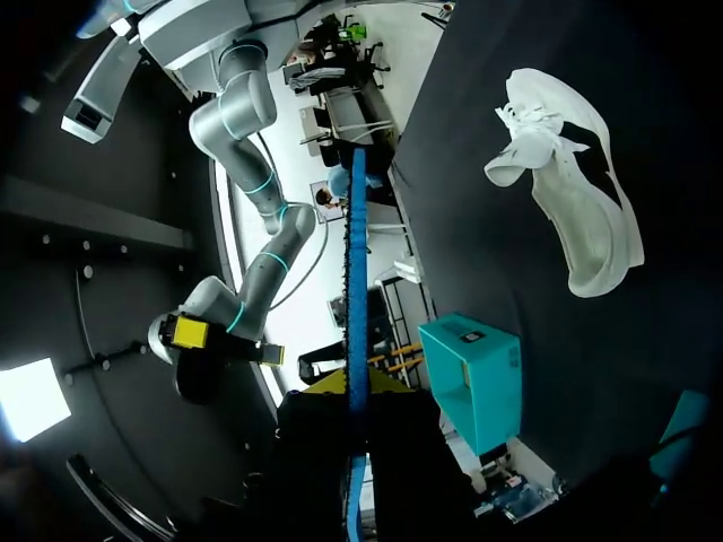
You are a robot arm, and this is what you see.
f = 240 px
need distance the spot at (479, 268) to the spot at (223, 181)
Answer in meters.
3.57 metres
Depth ordering question: the spot at (479, 268) in front of the spot at (194, 243) relative to the camera? Return a boolean.
true
What distance separates the spot at (206, 307) from the camera? Answer in meters.
0.38 metres
Give me the range from the camera to the spot at (236, 269). Answer in meters.
2.91 metres
Tell me if the spot at (223, 181) is beyond 1.8 metres from the camera. Return a boolean.
true
Say whether the spot at (404, 131) is located less than 1.7 metres from the camera that shot this. Return a boolean.
true
